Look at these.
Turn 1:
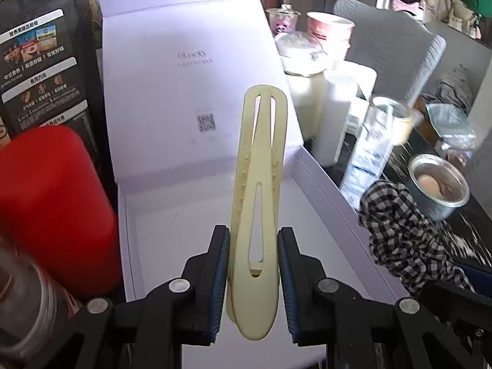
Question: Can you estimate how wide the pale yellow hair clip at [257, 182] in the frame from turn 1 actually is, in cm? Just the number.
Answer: 2.0

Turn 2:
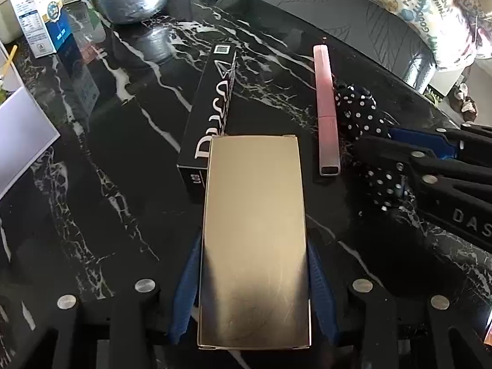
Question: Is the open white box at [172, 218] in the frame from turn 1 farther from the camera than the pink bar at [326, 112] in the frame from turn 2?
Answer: yes

